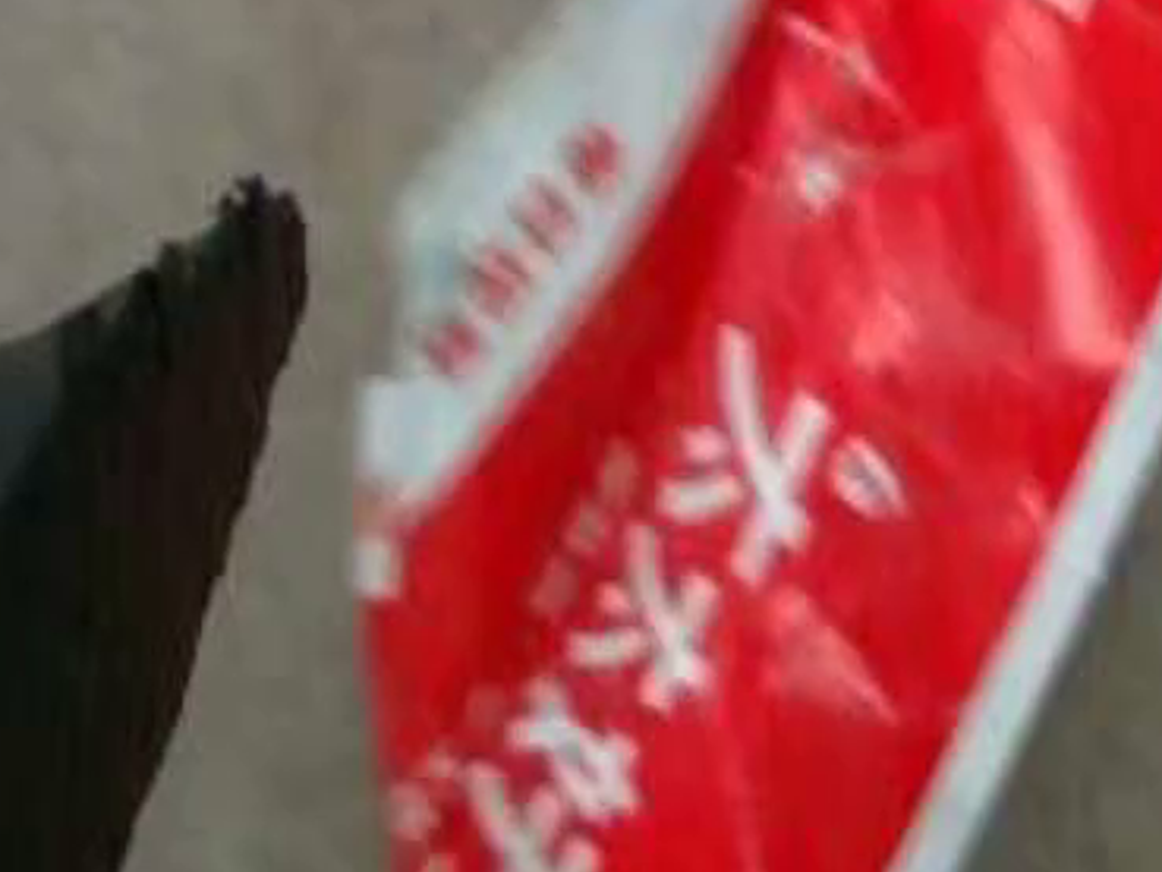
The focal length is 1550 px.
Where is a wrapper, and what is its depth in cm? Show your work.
Location: (810, 467)
Edges: (397, 310), (1078, 632)
Apparent size = sqrt((1078 - 397)^2 + (632 - 310)^2) = 753 px
Physical size: about 9.4 cm
Distance from the camera = focal length * physical size / apparent size = 1550 * 9.4 / 753 = 19.3 cm
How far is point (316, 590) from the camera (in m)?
0.250
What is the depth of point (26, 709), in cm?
8.6
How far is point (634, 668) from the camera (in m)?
0.204
